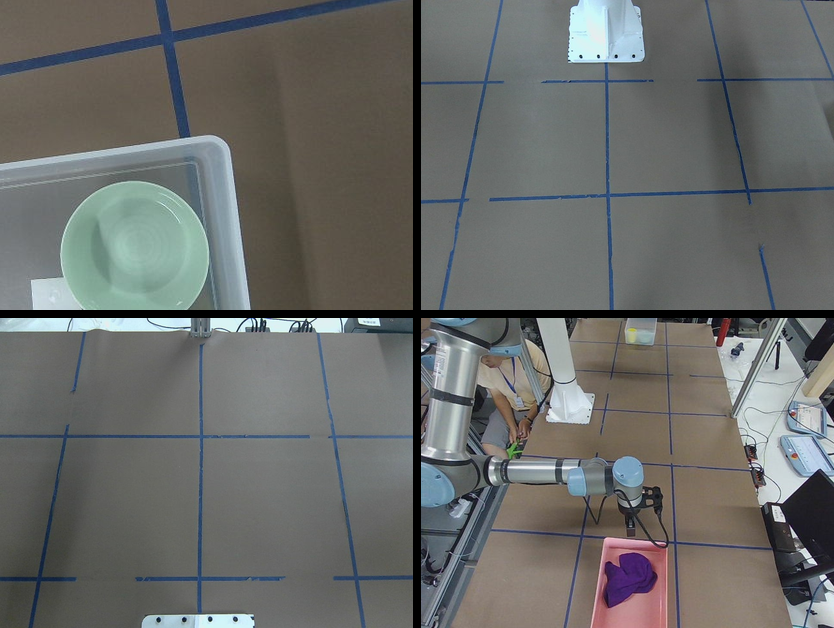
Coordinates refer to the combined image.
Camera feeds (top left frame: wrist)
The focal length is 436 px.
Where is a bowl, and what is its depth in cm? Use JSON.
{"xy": [134, 255], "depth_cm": 38.8}
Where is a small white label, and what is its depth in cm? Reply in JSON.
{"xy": [56, 297], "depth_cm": 39.7}
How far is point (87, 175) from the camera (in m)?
0.397
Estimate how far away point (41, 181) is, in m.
0.398
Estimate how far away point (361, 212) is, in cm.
38.7
